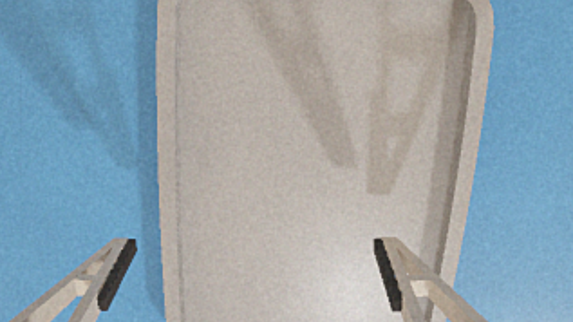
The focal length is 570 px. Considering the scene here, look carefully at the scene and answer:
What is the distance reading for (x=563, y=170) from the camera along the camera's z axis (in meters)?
0.171

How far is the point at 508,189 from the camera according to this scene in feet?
0.570

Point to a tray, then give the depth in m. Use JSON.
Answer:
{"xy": [311, 156], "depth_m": 0.170}

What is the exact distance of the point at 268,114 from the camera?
0.545ft

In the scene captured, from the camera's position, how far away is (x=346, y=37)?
15.7 cm

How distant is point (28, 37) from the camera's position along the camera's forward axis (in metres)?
0.165

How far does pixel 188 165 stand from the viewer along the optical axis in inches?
6.82

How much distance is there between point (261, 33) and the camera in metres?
0.158

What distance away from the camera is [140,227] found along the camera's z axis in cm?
18.6
